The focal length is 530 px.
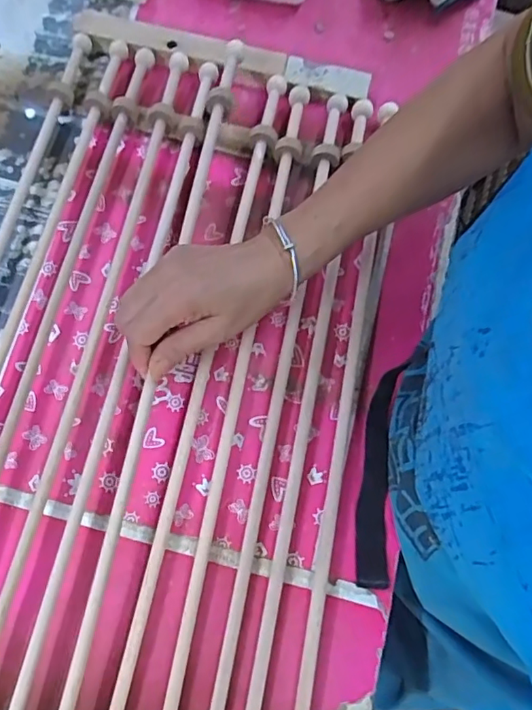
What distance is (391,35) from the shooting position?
60.7cm

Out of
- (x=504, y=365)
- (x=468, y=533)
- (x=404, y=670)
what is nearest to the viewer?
(x=504, y=365)

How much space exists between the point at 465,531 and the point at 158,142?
42.2 centimetres

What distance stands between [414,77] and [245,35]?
17.3cm

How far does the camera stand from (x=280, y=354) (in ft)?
1.522

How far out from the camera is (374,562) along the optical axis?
0.409 m

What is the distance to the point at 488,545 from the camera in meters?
0.289

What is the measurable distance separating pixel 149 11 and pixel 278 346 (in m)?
0.381

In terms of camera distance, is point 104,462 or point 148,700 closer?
point 148,700

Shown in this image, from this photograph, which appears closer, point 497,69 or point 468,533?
point 468,533

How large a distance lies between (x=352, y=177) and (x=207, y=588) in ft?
1.065

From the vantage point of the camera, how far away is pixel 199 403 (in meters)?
0.440

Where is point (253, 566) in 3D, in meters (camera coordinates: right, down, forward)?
(-0.011, 0.167, 0.395)

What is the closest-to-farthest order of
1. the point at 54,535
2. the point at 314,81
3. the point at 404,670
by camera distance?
the point at 54,535 → the point at 404,670 → the point at 314,81

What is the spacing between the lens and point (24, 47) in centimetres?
55.3

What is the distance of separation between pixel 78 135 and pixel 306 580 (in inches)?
18.21

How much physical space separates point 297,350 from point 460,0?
1.314 feet

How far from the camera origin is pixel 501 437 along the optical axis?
0.265 meters

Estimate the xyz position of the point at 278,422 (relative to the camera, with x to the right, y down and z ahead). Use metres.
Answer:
(0.007, 0.061, 0.442)

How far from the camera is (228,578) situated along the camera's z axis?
1.272 ft

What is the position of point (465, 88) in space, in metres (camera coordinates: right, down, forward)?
(0.128, -0.174, 0.417)

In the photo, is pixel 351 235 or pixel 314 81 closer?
pixel 351 235

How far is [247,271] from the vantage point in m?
0.396
